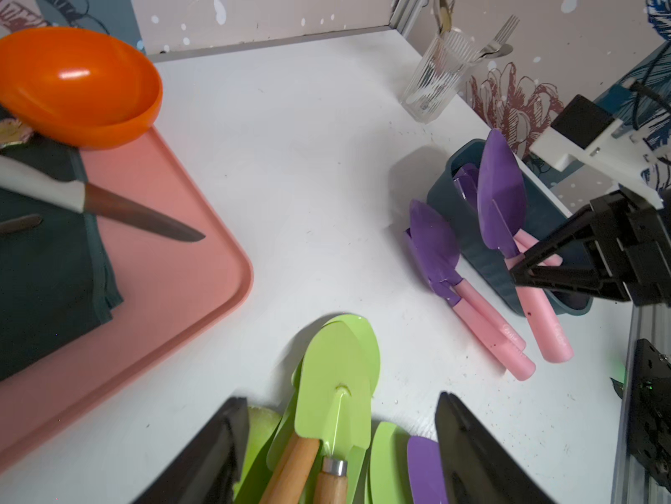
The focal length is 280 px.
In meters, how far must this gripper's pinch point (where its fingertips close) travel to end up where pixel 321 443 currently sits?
0.144

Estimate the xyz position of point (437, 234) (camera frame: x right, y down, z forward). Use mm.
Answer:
(128, -20, 349)

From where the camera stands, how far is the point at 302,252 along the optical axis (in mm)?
306

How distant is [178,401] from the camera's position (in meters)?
0.216

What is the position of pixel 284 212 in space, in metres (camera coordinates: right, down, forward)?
(-0.058, -0.042, 0.320)

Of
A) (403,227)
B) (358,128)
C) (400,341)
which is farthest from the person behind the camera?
(358,128)

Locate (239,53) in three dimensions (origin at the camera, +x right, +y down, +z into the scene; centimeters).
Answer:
(-13.9, -27.0, 40.9)

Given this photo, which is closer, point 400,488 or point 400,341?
point 400,488

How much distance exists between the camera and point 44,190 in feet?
0.749

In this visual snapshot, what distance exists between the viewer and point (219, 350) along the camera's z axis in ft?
0.786

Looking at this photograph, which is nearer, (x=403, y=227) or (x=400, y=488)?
(x=400, y=488)

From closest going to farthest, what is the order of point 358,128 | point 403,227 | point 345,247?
1. point 345,247
2. point 403,227
3. point 358,128

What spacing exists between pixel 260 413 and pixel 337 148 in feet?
1.034

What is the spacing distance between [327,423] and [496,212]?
0.223 meters

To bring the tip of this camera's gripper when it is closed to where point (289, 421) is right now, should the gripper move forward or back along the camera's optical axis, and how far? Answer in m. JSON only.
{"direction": "forward", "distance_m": 0.125}

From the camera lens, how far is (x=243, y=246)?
28.6 centimetres

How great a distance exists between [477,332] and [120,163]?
41.0cm

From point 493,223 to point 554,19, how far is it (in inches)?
20.46

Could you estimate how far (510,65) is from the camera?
58.0cm

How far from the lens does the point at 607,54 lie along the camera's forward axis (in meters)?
0.477

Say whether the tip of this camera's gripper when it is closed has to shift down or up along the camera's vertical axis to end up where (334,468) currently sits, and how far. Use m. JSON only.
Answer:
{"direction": "down", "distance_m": 0.094}

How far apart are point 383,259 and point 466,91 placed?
1.805 ft

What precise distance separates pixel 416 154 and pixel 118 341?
1.431 feet

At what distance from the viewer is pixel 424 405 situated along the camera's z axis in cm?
28.0

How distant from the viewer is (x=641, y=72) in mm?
460

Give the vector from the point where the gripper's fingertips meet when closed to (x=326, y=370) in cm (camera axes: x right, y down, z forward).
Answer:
(-1.0, 4.5, 14.4)

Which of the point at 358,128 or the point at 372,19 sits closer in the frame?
the point at 358,128
